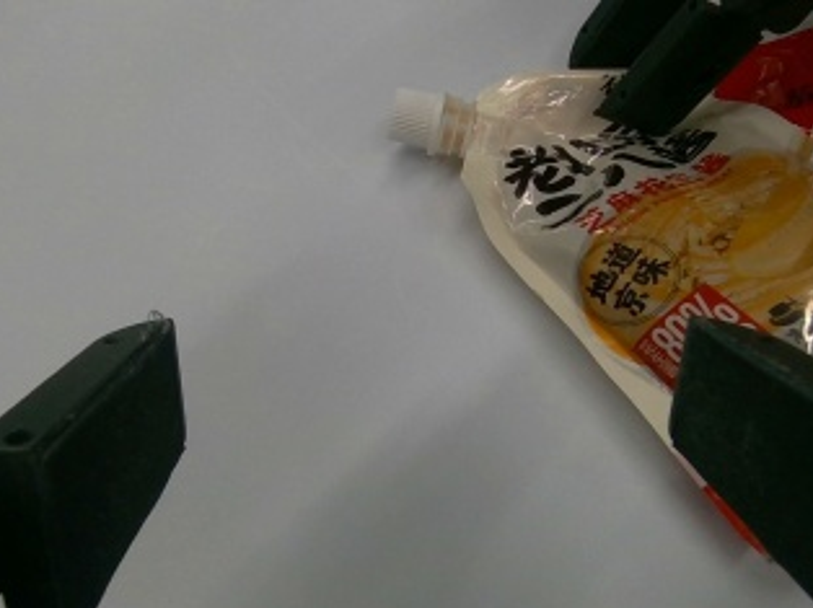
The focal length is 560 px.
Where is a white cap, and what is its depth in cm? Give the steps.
Location: (420, 107)
Edges: (413, 146), (421, 92)
Size in the image = sqrt((421 - 413)^2 + (146 - 92)^2) = 55 px
True size: about 1.8 cm
Depth = focal length * true size / size in the image = 560 * 1.8 / 55 = 18.3 cm
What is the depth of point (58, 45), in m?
0.284
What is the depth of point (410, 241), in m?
0.178
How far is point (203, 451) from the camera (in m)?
0.157
